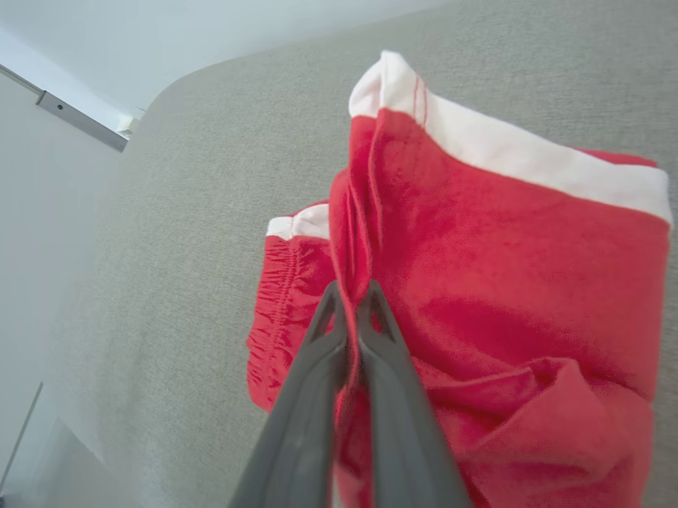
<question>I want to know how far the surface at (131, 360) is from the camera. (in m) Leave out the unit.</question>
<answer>0.333</answer>
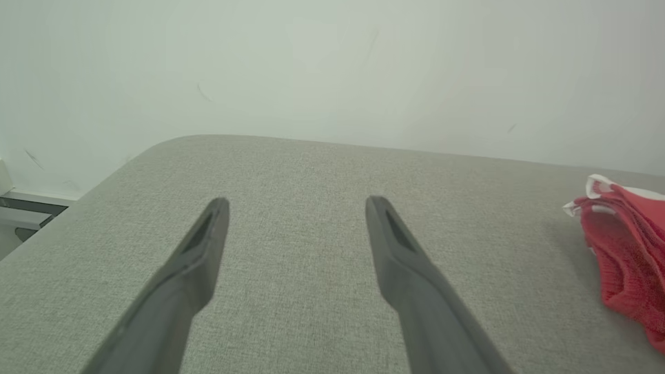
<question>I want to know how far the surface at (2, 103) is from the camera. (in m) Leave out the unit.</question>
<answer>0.657</answer>
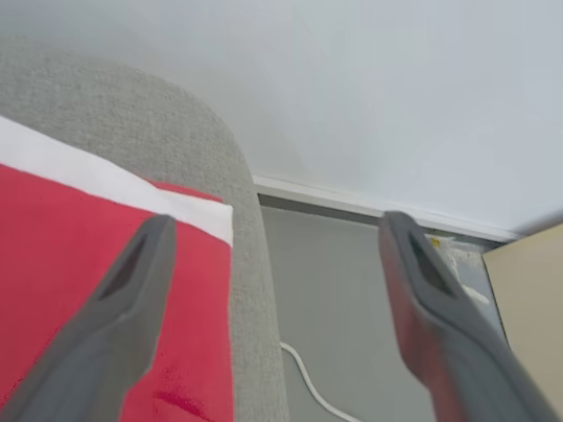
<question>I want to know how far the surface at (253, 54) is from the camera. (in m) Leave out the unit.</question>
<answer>0.424</answer>
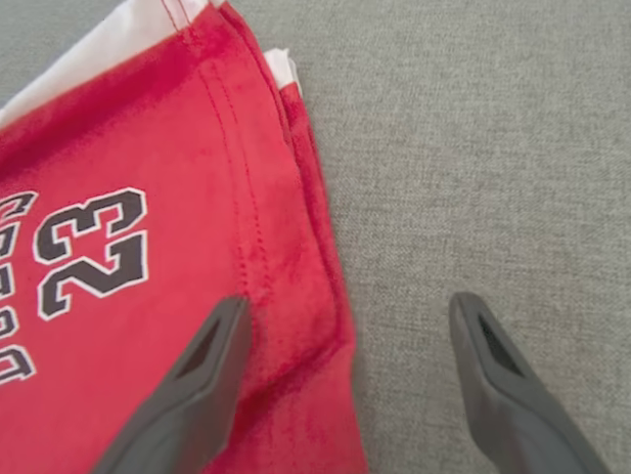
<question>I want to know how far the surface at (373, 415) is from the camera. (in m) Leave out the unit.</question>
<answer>0.110</answer>
